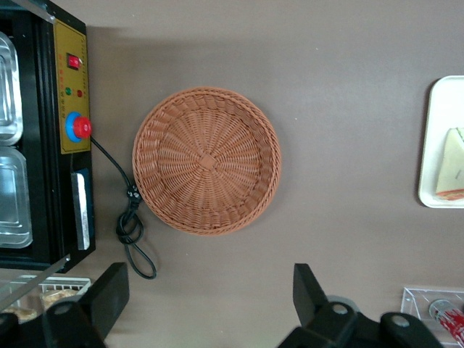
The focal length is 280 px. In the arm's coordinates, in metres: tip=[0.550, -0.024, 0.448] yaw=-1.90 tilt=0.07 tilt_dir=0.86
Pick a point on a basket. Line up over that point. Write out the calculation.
Basket: pixel (206, 160)
Going straight down, the gripper lands at: (240, 173)
Offset right in the image ≈ -0.070 m
Offset up in the image ≈ 0.029 m
Image right, in the arm's axes = (cos(yaw), sin(yaw)) = (cos(-1.90), sin(-1.90)) = (-0.323, -0.946)
Image up, in the arm's axes = (-sin(yaw), cos(yaw)) = (0.946, -0.323)
Move = offset right × image right + offset up × image up = -0.070 × (-0.323, -0.946) + 0.029 × (0.946, -0.323) = (0.050, 0.057) m
New position = tip + move = (0.550, -0.024) + (0.050, 0.057) = (0.600, 0.033) m
Length of the move = √(0.050² + 0.057²) = 0.076 m
Lined up before the move (within 0.02 m)? 0.076 ≥ 0.02, so no
